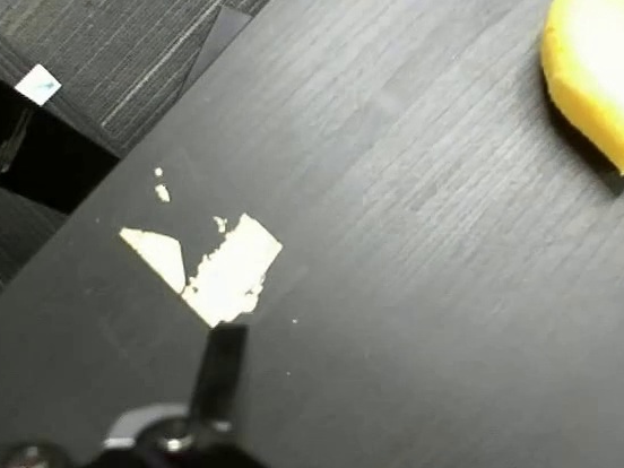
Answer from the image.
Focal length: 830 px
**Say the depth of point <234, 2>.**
I'd say 1278 mm.

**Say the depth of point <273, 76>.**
I'd say 394 mm.

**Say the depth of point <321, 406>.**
I'd say 367 mm.

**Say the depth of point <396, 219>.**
I'd say 376 mm.

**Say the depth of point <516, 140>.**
I'd say 375 mm.

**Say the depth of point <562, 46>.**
I'd say 350 mm.

